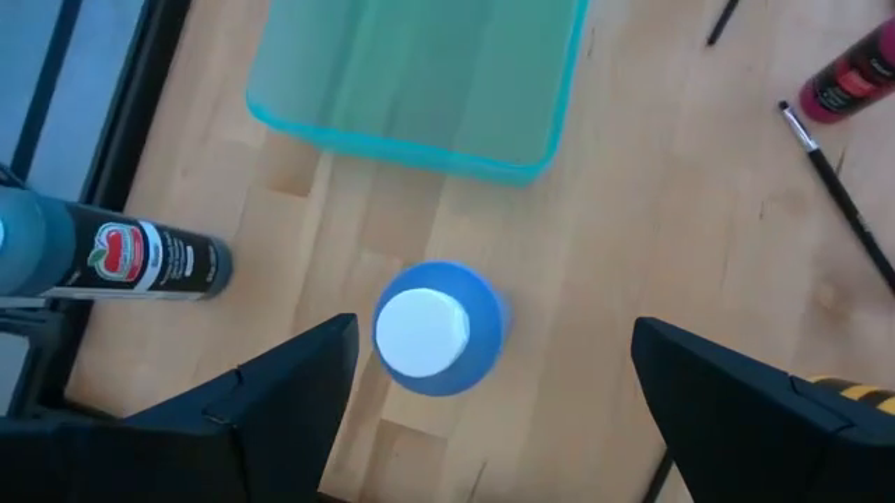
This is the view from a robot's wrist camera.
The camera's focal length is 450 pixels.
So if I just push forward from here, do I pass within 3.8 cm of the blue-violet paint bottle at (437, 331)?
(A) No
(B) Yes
(B) Yes

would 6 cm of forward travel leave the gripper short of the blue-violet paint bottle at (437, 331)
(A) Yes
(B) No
(B) No

